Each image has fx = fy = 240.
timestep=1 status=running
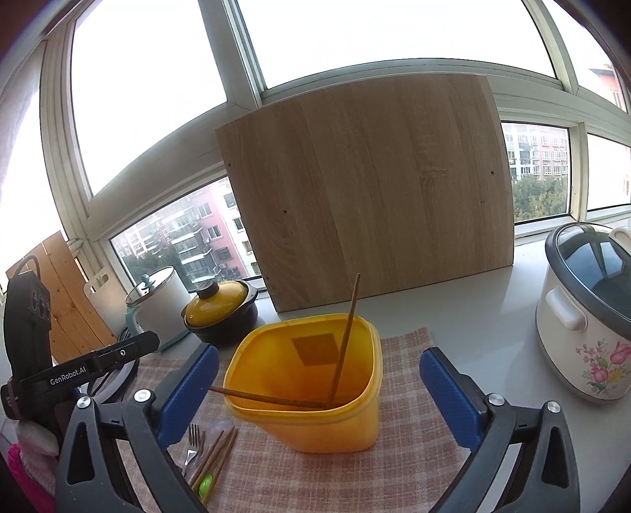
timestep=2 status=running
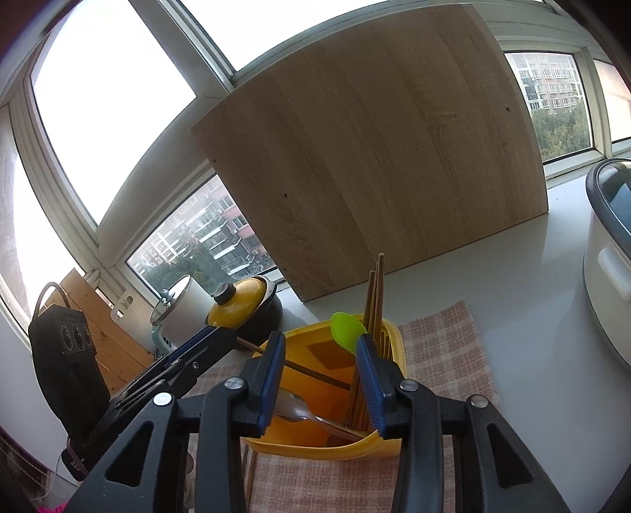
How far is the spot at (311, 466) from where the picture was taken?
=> I'd say 9.2 inches.
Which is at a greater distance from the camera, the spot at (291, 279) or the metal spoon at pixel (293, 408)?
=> The spot at (291, 279) sits farther back.
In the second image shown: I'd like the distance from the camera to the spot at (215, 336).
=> Maybe 6.5 inches.
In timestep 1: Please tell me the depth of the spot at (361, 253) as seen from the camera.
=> 17.7 inches from the camera.
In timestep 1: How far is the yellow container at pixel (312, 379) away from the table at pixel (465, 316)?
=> roughly 10.9 inches
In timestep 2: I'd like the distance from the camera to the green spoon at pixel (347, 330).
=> Looks like 7.1 inches.
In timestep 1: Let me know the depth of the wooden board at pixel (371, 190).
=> Roughly 15.7 inches.
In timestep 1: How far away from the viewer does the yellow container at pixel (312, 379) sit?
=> The yellow container at pixel (312, 379) sits about 11.6 inches away.
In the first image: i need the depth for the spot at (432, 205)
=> Estimated at 15.5 inches.
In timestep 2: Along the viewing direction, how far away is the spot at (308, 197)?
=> Maybe 14.9 inches.
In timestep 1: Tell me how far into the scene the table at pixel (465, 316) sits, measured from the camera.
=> About 14.0 inches.
